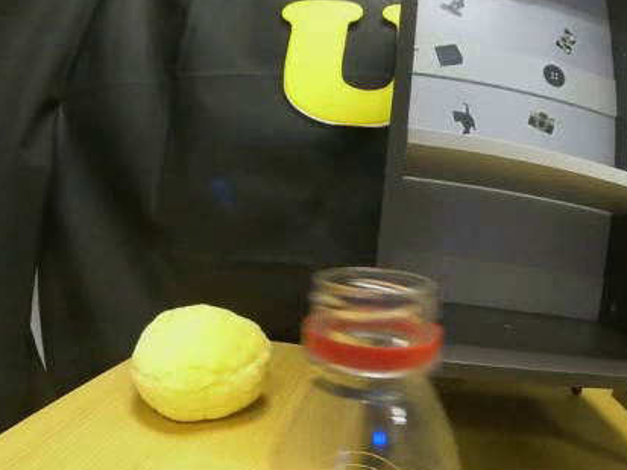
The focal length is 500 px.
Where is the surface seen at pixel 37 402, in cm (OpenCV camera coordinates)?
(-70.7, 43.6, 100.4)

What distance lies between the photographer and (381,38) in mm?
884

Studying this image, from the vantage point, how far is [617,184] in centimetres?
37.8

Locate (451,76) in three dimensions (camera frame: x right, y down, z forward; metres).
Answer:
(0.197, -0.276, 0.670)

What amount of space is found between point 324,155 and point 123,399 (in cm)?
58.1

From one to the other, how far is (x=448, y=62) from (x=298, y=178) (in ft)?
1.177

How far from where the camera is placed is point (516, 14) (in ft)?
2.125

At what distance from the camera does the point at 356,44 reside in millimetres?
892

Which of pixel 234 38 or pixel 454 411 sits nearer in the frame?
pixel 454 411

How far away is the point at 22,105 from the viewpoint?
0.952 meters

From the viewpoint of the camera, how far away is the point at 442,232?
0.660m

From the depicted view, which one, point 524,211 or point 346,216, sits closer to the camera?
point 524,211

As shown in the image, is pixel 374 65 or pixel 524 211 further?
pixel 374 65

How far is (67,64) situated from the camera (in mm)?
1023

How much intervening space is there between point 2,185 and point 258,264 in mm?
639

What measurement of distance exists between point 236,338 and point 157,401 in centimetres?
11.4

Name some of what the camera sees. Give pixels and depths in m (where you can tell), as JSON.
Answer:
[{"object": "yellow bun", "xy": [201, 363], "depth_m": 0.464}, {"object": "cabinet", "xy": [541, 175]}]

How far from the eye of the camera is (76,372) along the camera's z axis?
1016mm
